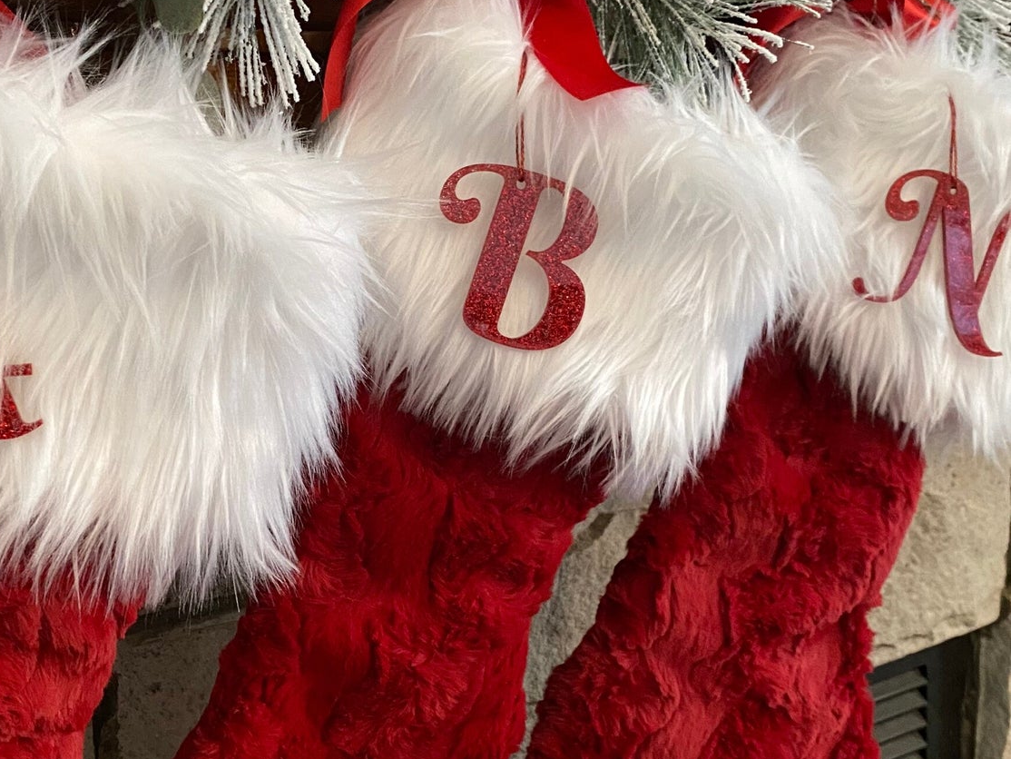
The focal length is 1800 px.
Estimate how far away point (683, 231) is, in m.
0.67
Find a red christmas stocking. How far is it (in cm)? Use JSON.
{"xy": [452, 576], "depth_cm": 72.2}
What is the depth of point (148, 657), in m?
0.82
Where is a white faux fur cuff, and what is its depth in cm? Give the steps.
Position in the image: (633, 271)
Edge pixels: (367, 35), (728, 398)
Size in pixels = sqrt((728 - 367)^2 + (398 - 35)^2) = 512 px
True size: about 19.2 cm
Distance = focal length * true size / size in pixels = 1800 * 19.2 / 512 = 67.5 cm
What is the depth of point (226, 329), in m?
0.60
